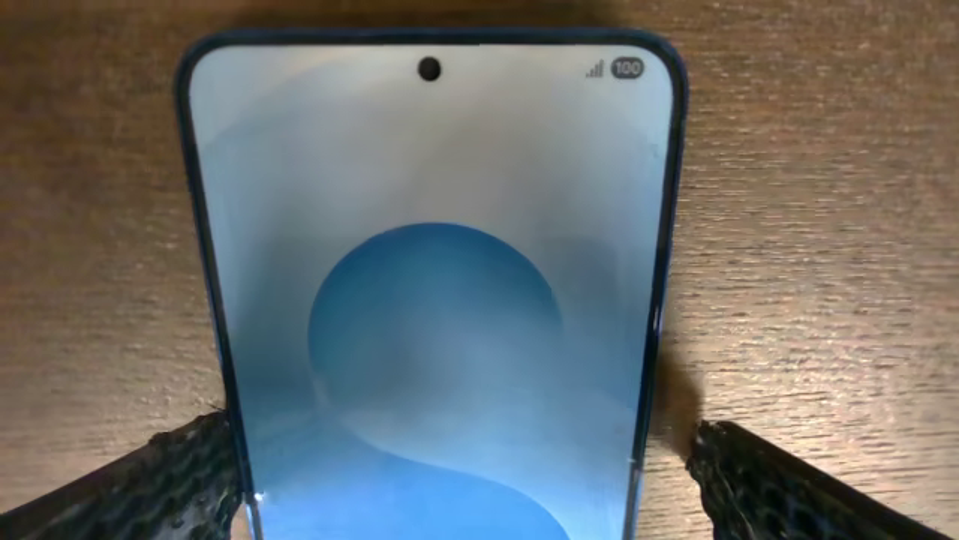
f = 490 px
Please state the horizontal and vertical adjustment that aligns the gripper's axis with the phone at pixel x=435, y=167.
[A] left 6 mm; down 54 mm
[B] left 6 mm; up 54 mm
-> B
